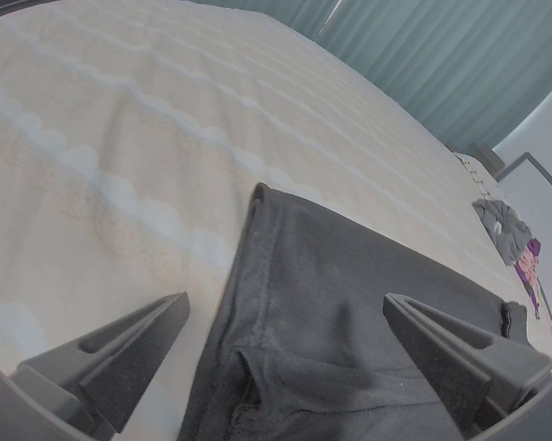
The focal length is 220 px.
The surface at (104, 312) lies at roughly 7cm from the camera.
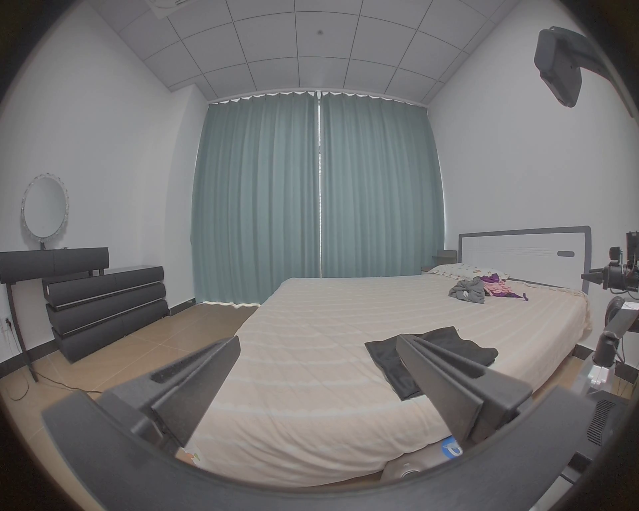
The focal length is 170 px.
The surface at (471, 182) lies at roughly 146cm from the camera.
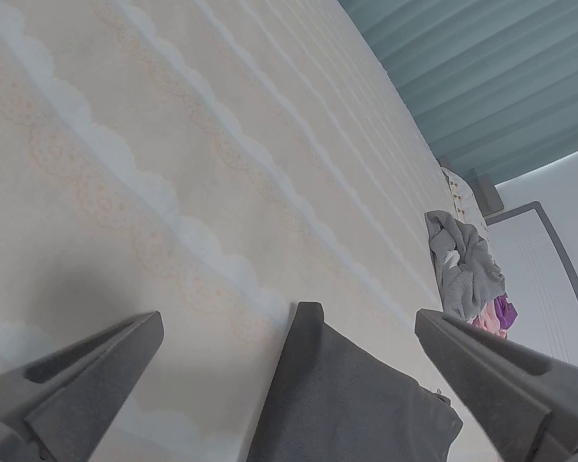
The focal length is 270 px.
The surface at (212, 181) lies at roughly 14cm from the camera.
